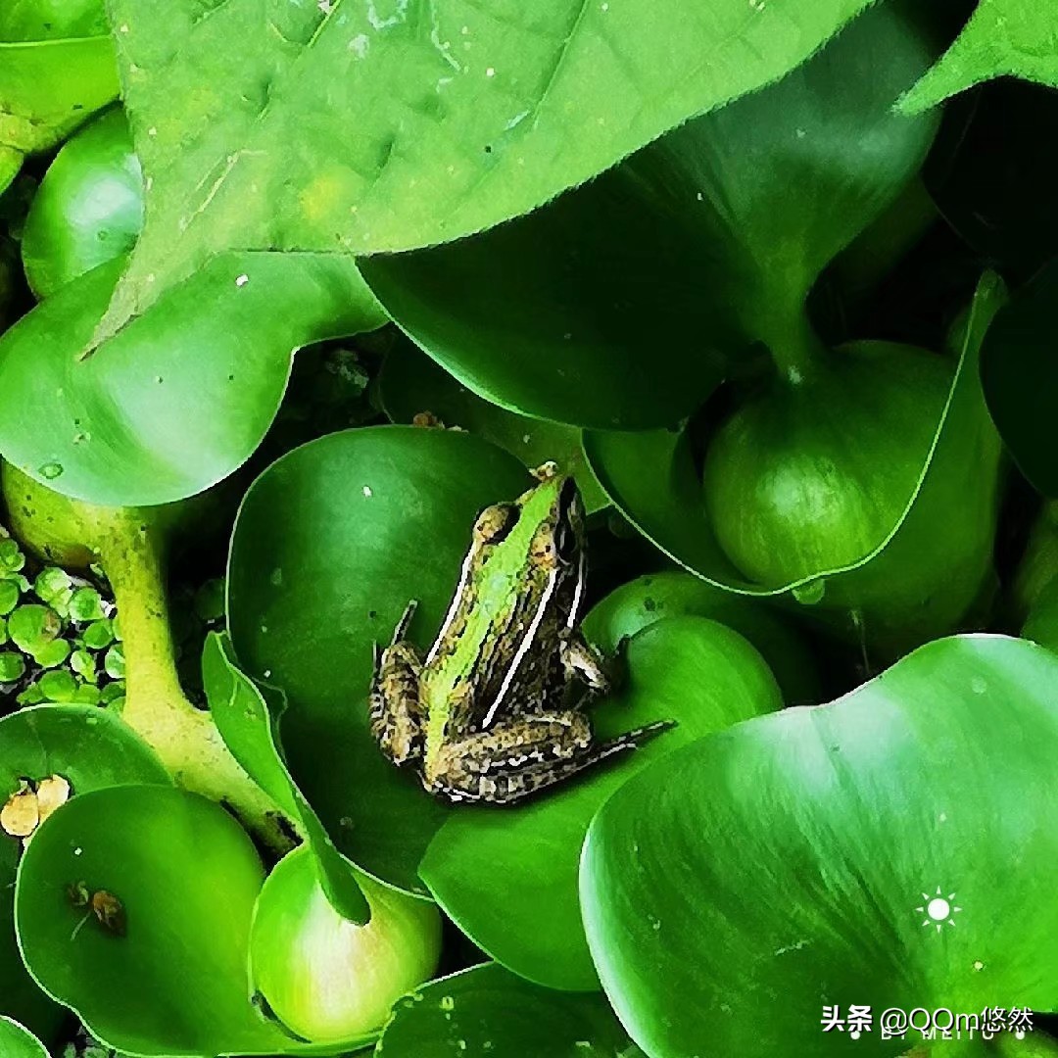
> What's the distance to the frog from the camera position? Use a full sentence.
The depth of the frog is 24.6 cm.
